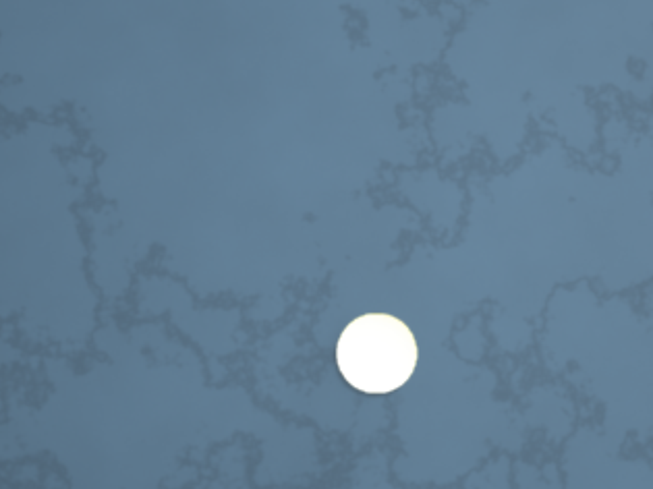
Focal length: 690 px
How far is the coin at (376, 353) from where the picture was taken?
8.2 inches
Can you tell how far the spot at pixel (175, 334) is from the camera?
8.4 inches
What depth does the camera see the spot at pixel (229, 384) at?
8.3 inches
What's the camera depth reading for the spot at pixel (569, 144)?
8.7 inches
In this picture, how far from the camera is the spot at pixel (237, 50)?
9.1 inches
